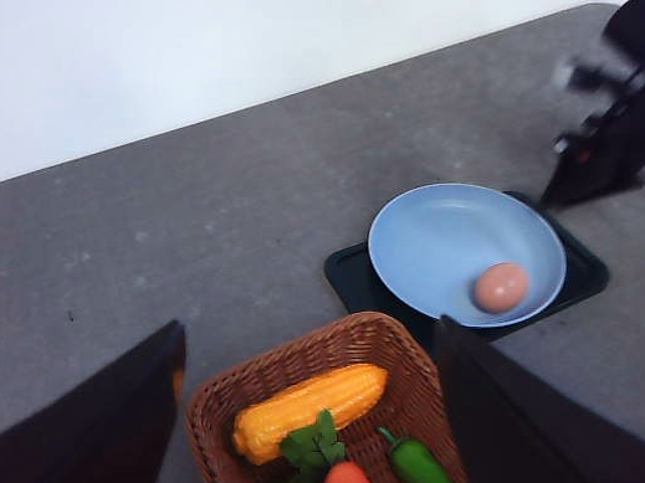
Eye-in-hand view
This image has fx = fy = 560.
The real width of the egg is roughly 2.3 inches.
